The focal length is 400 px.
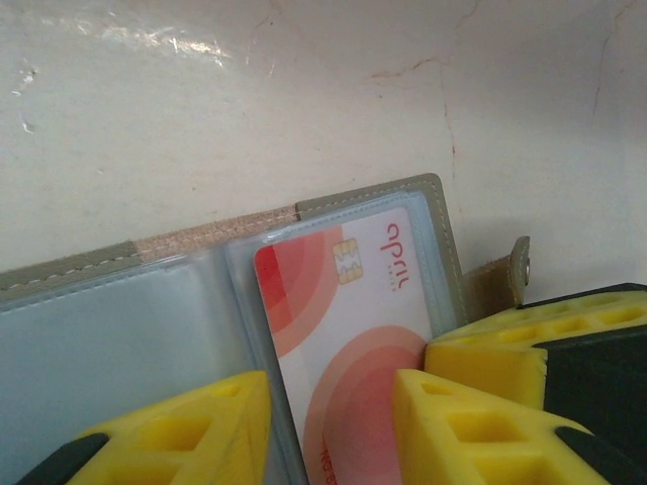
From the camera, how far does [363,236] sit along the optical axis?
11.3 centimetres

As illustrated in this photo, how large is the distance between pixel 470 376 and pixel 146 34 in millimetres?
119

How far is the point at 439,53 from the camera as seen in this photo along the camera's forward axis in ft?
0.500

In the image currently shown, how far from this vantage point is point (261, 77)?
110 mm

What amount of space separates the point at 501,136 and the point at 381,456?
0.446 ft

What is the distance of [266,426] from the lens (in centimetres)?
9.0

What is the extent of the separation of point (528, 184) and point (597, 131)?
8.3cm

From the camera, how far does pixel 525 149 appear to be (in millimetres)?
181

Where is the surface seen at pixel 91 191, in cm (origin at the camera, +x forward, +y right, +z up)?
(8.6, -5.1, 1.1)

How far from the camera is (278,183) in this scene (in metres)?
0.111

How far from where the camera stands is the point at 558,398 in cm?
8.9

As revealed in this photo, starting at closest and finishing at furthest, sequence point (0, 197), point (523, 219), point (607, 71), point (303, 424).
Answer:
point (0, 197)
point (303, 424)
point (523, 219)
point (607, 71)

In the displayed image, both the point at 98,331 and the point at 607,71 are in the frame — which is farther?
the point at 607,71

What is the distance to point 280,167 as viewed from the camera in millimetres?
112

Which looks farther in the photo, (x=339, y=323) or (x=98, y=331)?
(x=339, y=323)

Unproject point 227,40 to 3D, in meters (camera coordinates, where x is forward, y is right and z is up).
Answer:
(0.106, -0.026, 0.054)

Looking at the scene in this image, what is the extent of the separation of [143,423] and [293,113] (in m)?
0.086
